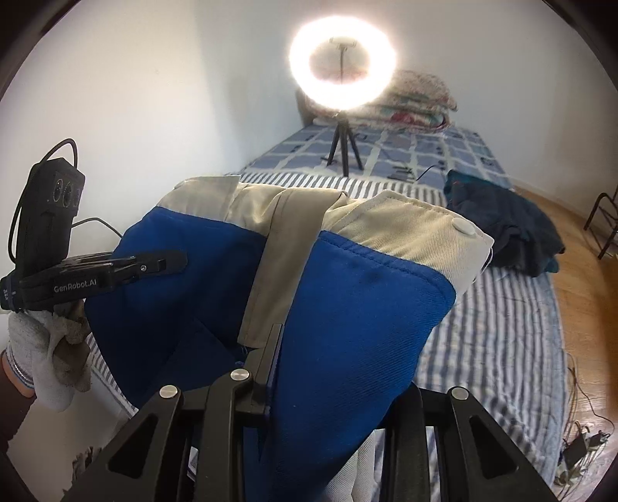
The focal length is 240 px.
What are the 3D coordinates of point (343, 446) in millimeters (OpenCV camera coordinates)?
(13, 62, 65)

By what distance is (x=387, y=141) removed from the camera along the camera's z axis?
87.2cm

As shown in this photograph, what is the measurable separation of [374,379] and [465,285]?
0.06 meters

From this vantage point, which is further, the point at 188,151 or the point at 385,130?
the point at 385,130

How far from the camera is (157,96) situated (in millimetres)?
440

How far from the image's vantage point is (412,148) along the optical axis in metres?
0.81

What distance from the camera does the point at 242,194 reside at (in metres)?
0.21

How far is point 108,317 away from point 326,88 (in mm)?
696

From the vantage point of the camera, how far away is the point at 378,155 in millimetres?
771

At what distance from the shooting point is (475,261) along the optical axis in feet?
0.29

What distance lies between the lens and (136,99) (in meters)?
0.39

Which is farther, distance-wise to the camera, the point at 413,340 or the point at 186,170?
the point at 186,170

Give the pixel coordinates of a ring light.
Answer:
(342, 66)

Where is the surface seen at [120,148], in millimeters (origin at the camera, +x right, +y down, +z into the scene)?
(-467, -300, 416)

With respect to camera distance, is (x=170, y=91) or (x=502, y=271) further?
(x=170, y=91)

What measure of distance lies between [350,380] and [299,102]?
1350 mm

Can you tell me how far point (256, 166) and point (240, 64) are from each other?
43.2cm

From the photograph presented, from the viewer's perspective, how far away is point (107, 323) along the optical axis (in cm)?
15.6
